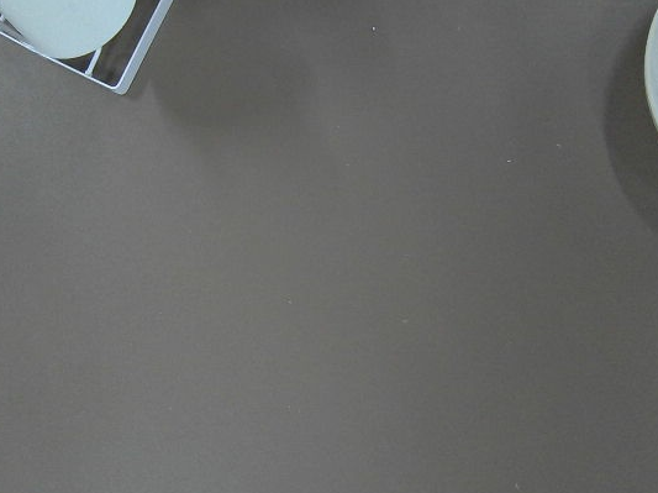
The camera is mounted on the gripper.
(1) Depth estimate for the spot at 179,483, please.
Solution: 16.0 inches
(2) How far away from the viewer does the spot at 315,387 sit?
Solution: 15.9 inches
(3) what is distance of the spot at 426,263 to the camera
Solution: 15.8 inches
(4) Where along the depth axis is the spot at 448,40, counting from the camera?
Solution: 16.0 inches
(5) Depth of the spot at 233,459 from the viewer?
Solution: 15.9 inches
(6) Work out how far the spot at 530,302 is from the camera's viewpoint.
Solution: 15.7 inches
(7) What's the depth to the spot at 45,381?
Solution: 16.2 inches
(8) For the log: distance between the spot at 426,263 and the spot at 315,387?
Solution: 4.6 inches
